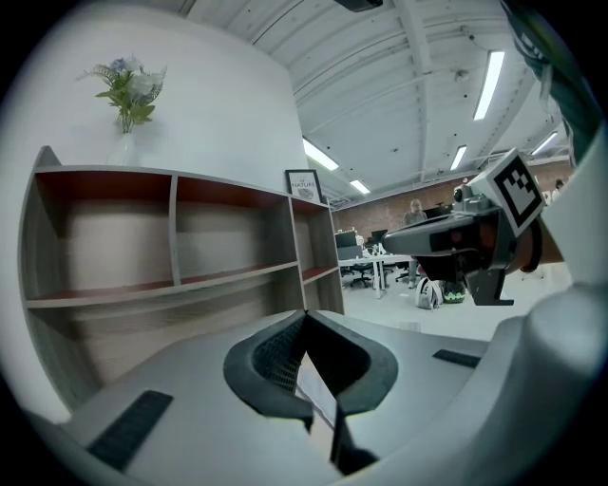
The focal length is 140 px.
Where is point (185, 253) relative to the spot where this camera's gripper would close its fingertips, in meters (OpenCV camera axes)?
(-0.311, -0.024, 0.202)

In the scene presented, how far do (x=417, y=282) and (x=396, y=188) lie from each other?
363.0 centimetres

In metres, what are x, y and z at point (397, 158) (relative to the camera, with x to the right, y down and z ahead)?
(2.341, -2.106, 2.914)

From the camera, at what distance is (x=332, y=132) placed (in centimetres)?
212.0

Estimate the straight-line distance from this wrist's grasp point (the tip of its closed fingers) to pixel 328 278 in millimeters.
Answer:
586

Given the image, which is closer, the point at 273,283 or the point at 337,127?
the point at 273,283

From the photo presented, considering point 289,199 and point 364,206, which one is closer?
point 289,199

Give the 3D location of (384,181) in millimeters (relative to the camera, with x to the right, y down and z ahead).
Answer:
(2693, -2027, 4236)

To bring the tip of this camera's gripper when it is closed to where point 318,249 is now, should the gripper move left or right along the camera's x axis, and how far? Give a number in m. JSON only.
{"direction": "right", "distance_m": 0.067}

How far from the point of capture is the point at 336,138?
7.432ft

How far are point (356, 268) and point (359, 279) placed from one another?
311mm

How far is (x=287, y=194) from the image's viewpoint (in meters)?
0.452

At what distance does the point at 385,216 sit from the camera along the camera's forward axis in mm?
4759

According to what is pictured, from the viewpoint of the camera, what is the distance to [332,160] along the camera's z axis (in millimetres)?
2254

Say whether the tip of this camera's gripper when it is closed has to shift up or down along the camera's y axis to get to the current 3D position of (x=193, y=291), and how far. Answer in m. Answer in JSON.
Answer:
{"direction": "down", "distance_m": 0.075}

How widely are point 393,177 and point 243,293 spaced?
524.0 centimetres

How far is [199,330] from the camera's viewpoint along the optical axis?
0.301 meters

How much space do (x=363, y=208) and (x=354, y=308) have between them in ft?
13.421

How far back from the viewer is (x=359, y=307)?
2.236m

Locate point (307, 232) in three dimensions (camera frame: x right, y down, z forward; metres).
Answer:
(0.020, -0.052, 0.715)

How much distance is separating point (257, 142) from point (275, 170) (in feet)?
0.489

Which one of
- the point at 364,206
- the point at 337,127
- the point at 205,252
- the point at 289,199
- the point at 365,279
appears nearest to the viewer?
the point at 205,252

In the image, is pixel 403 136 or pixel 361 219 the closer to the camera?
pixel 403 136

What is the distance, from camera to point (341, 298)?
0.637 meters

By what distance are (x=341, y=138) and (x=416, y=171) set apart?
3080 millimetres

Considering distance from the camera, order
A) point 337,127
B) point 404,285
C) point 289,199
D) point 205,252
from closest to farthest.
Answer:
1. point 205,252
2. point 289,199
3. point 337,127
4. point 404,285

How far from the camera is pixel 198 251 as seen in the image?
1.108 ft
